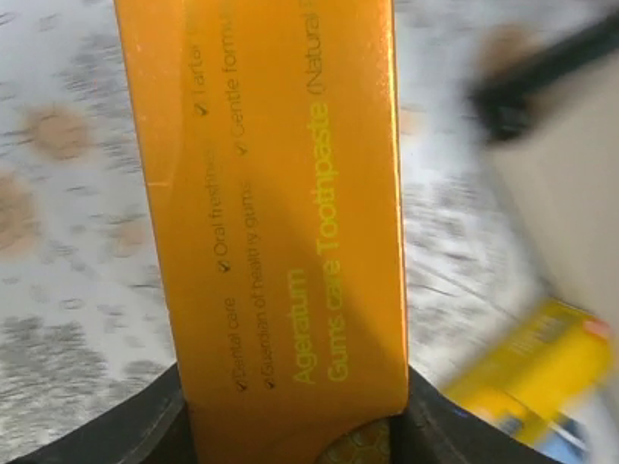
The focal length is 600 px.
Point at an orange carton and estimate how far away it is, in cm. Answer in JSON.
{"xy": [257, 26], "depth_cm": 8.5}
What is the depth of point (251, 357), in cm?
10.1
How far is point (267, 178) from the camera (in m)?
0.091
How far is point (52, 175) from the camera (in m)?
0.225
